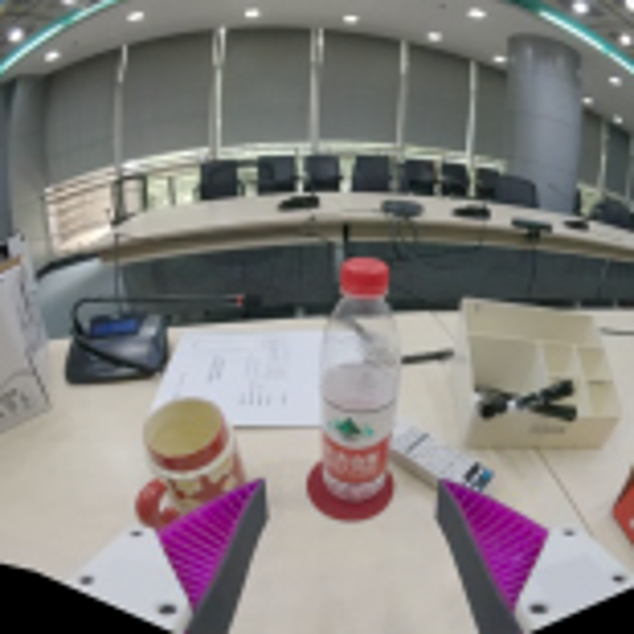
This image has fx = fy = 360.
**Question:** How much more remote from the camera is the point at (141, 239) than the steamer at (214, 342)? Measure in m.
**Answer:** I can't spot any steamer.

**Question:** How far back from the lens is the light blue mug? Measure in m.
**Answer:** I don't see the light blue mug anywhere in the frame.

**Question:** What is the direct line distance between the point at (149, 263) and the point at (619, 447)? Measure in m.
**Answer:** 2.0 m.

